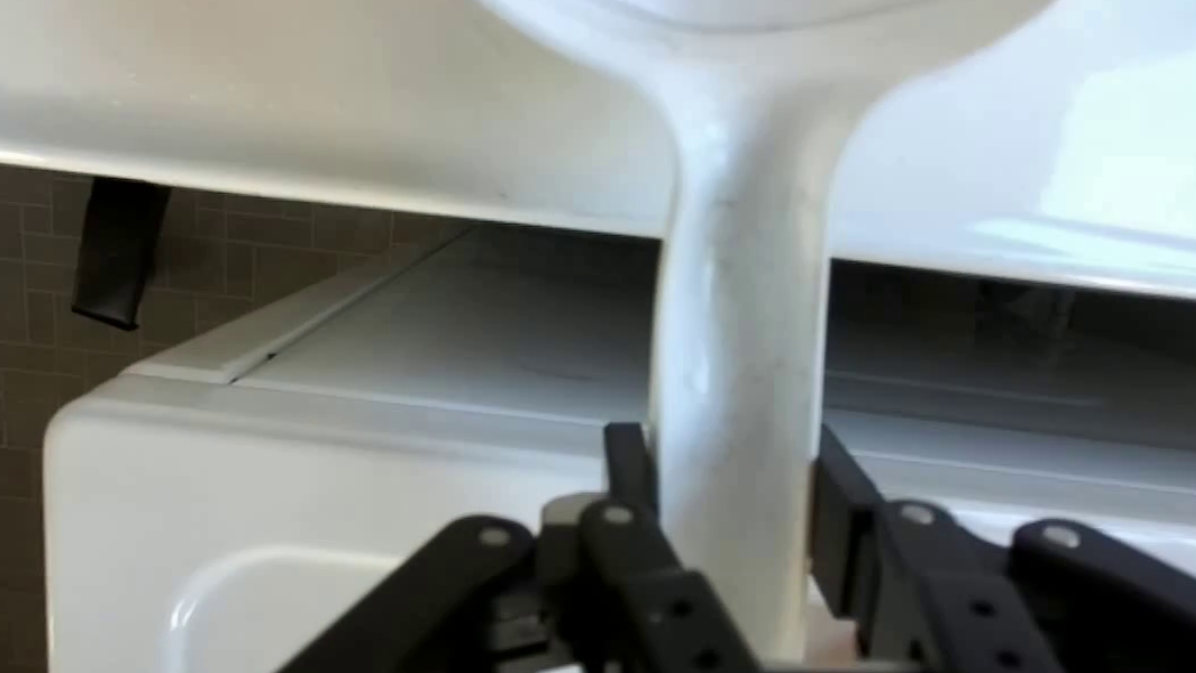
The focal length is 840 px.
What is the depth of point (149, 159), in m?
0.220
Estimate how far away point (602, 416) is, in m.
0.280
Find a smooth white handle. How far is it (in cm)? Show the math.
Position in the image: (745, 254)
Edge pixels: (653, 362), (821, 381)
Apparent size = sqrt((821 - 653)**2 + (381 - 362)**2) = 169 px
True size ~ 3.2 cm
Distance = focal length * true size / apparent size = 840 * 3.2 / 169 = 15.9 cm
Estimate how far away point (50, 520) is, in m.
0.243
